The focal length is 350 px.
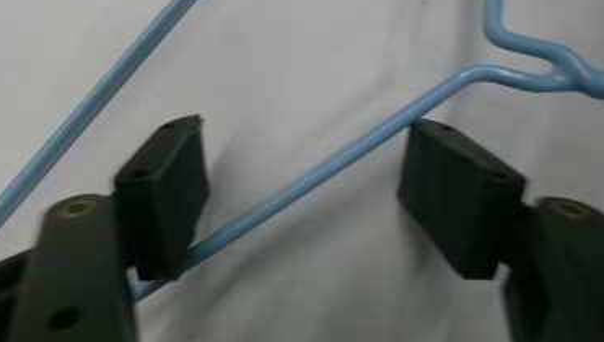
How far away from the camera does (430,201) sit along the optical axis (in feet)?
0.27

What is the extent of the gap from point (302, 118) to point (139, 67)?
0.201 feet

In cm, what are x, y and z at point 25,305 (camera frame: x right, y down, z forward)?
(-3.5, 1.7, 4.2)

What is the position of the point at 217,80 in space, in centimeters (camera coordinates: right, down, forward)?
(-2.9, -3.1, 12.1)

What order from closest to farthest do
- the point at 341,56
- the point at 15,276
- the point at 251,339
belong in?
the point at 15,276
the point at 251,339
the point at 341,56

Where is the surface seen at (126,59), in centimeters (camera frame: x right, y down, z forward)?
(-6.3, -4.0, 12.4)

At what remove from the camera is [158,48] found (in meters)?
0.12

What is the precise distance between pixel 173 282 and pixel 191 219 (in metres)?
0.04

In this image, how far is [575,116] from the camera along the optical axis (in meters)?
0.12

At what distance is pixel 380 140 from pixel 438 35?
46 millimetres

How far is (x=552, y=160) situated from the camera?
11.1cm

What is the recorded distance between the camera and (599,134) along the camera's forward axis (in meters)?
0.11

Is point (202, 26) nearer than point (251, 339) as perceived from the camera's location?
No

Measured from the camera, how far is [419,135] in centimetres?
8.7

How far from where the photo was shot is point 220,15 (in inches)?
5.05

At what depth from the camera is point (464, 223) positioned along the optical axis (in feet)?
0.23

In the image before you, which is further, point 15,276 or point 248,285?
point 248,285

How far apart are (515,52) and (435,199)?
0.07 m

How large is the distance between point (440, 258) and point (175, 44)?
113 mm

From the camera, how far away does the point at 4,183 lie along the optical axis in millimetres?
111

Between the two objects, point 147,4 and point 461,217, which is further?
point 147,4

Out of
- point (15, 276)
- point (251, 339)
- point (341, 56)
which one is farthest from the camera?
point (341, 56)
